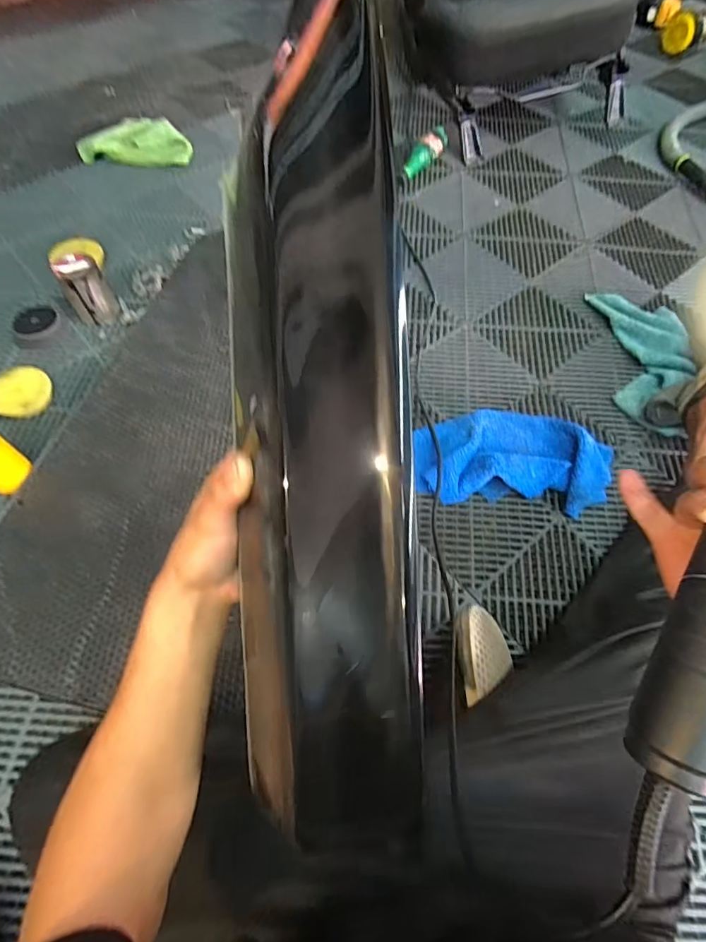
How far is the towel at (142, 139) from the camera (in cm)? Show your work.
Endpoints: (76, 143), (191, 142)
Actual size: about 28.1 cm
Size in pixels = sqrt((191 - 76)^2 + (143 - 142)^2) = 115 px
Focal length: about 480 px
Depth = focal length * actual size / size in pixels = 480 * 28.1 / 115 = 117.3 cm
